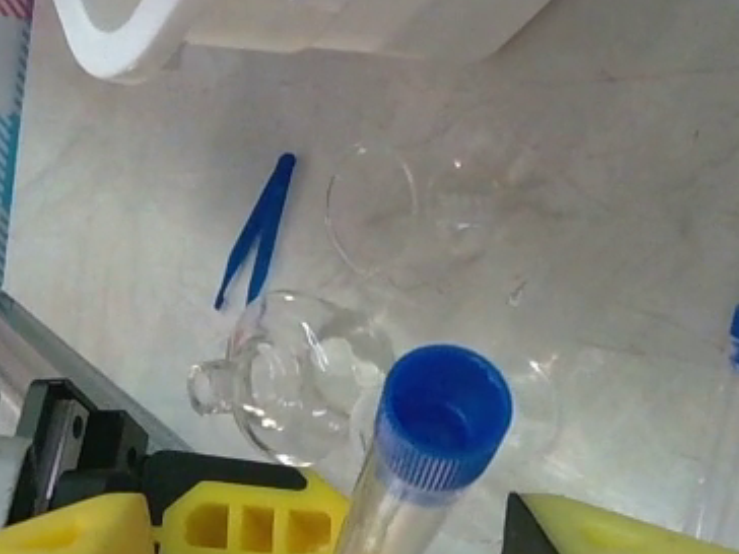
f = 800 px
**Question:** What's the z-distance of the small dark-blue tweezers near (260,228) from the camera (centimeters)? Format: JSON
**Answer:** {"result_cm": 43.5}

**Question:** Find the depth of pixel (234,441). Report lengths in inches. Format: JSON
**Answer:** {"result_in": 18.2}

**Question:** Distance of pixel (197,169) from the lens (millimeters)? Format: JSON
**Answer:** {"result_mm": 482}

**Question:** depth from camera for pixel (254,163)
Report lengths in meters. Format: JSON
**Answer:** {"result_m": 0.444}

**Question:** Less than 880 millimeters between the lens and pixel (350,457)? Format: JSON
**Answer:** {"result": true}

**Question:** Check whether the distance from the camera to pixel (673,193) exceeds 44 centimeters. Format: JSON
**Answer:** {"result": false}

